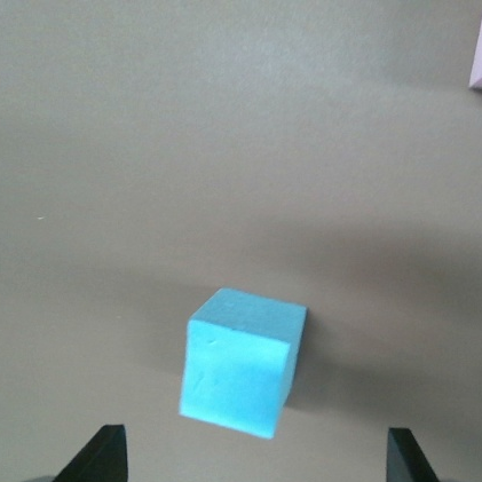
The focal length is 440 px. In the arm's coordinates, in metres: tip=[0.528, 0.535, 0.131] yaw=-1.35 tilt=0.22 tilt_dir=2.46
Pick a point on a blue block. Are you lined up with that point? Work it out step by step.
Blue block: at (243, 344)
Where the gripper would land: (298, 340)
Offset right in the image ≈ -0.028 m
Offset up in the image ≈ 0.002 m
Image right, in the arm's axes = (cos(yaw), sin(yaw)) = (cos(-1.35), sin(-1.35)) = (0.219, -0.976)
Image up, in the arm's axes = (-sin(yaw), cos(yaw)) = (0.976, 0.219)
Move = offset right × image right + offset up × image up = -0.028 × (0.219, -0.976) + 0.002 × (0.976, 0.219) = (-0.004, 0.028) m
Target = tip + move = (0.528, 0.535) + (-0.004, 0.028) = (0.524, 0.563) m
Length of the move = √((-0.004)² + 0.028²) = 0.028 m
Lined up (within 0.02 m)? 0.028 ≥ 0.02, so no
